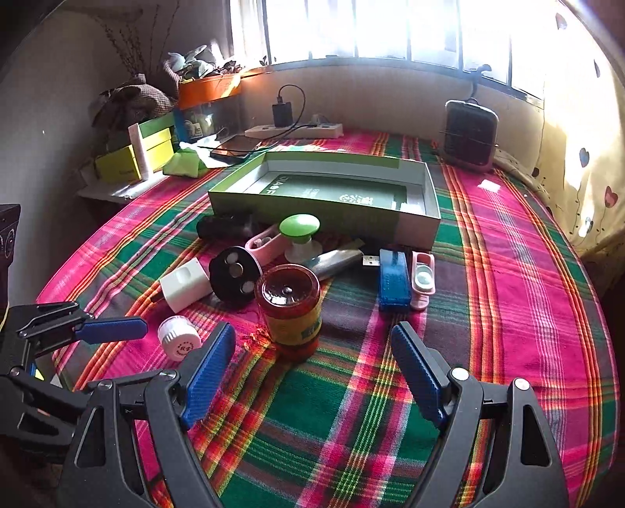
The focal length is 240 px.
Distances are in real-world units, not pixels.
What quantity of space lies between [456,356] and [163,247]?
0.981 feet

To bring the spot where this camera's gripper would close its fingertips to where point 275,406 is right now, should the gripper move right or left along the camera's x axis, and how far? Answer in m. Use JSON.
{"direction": "left", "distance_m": 0.021}

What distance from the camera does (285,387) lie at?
5.02 inches

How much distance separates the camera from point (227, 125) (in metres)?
0.663

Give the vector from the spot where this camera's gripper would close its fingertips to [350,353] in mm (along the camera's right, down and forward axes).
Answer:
(24, 20, 13)

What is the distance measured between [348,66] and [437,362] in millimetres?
702

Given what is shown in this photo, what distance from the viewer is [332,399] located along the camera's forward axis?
12.0cm

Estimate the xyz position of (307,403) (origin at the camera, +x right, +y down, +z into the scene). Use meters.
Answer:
(-0.002, 0.080, 0.119)

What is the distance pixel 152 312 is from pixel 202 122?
0.649 m

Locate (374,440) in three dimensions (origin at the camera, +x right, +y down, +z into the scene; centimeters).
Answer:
(3.4, 9.5, 9.9)

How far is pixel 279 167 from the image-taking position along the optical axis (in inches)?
14.02

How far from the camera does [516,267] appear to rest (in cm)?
17.9

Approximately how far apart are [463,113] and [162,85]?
0.755 metres

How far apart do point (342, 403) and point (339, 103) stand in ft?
2.273

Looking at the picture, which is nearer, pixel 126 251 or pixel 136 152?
pixel 126 251

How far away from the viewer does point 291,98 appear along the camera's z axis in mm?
604

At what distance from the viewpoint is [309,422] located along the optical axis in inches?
4.36

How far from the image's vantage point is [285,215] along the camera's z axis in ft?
0.767

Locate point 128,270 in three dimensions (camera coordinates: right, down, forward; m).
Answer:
(-0.207, 0.010, 0.216)

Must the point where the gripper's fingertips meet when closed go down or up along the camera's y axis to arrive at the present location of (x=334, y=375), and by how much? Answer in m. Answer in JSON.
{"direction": "down", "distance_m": 0.031}

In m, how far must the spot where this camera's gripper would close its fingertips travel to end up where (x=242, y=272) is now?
0.071

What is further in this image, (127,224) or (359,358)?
(127,224)

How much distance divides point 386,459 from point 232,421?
0.089 m

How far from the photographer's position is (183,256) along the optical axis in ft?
0.740

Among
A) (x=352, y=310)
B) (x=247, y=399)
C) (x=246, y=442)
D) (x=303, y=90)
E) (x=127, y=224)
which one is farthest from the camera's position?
(x=303, y=90)

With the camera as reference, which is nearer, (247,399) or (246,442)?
(246,442)

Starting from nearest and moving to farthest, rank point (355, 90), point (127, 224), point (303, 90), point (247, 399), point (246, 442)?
point (246, 442) → point (247, 399) → point (127, 224) → point (355, 90) → point (303, 90)
